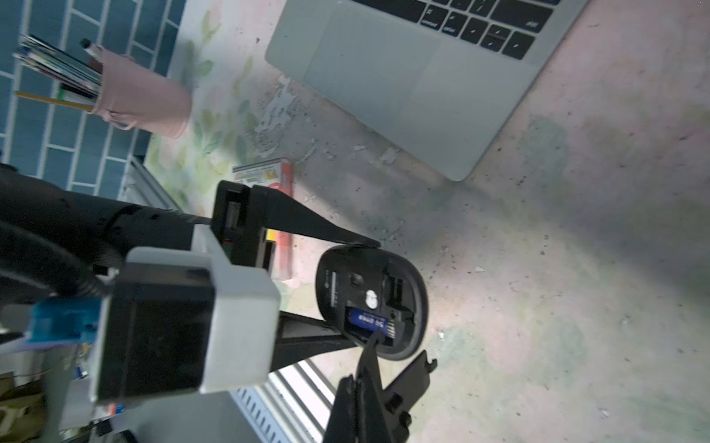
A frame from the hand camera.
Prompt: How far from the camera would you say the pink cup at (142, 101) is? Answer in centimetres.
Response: 43 centimetres

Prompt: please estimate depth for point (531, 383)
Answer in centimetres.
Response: 20 centimetres

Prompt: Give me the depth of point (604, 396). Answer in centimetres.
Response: 18 centimetres

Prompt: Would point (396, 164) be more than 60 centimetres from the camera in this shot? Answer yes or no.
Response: no

